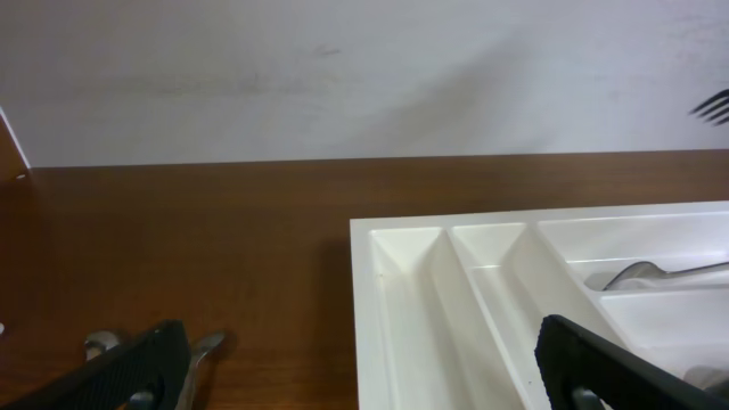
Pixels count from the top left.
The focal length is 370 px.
Q: Quick one: depth of the surface at x=685, y=337? (in centimetres)
A: about 29.1 centimetres
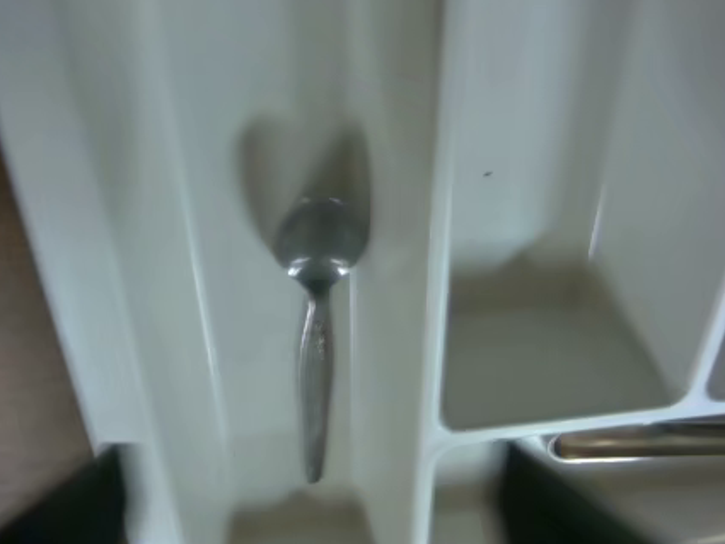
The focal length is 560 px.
Q: Quick one: depth of the surface at x=406, y=144? (in centimetres)
A: about 16.9 centimetres
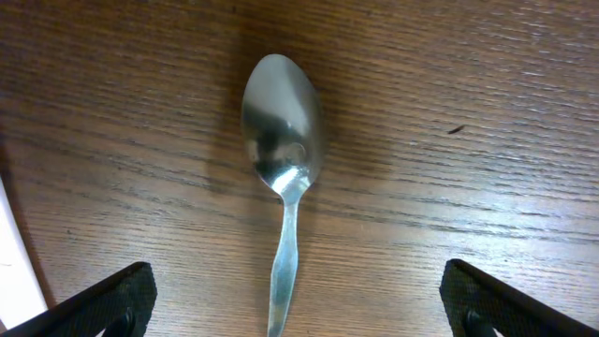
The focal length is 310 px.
Q: Quick one: depth of the surface at x=348, y=254? (in centimetres)
A: about 12.6 centimetres
